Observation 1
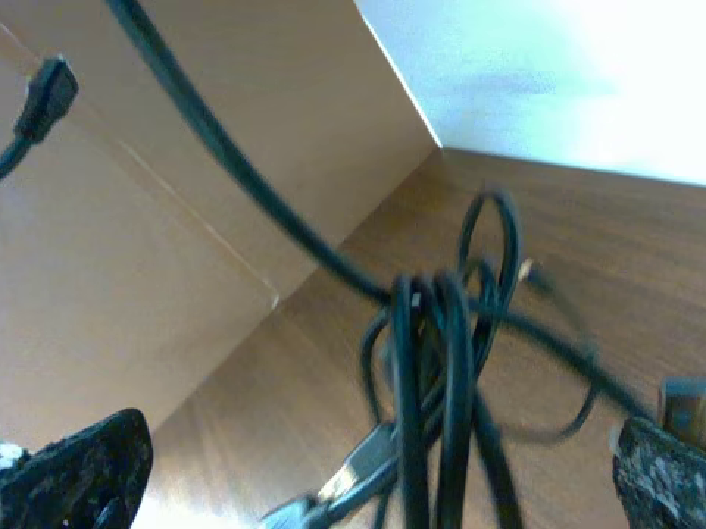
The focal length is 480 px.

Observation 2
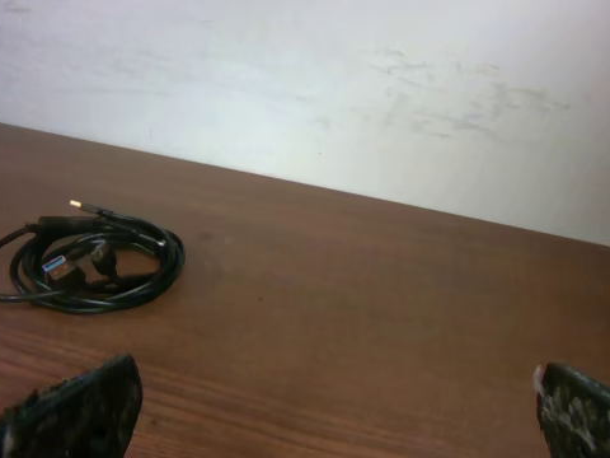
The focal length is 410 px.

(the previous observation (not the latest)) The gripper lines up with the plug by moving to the left.
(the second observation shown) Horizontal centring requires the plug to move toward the right.
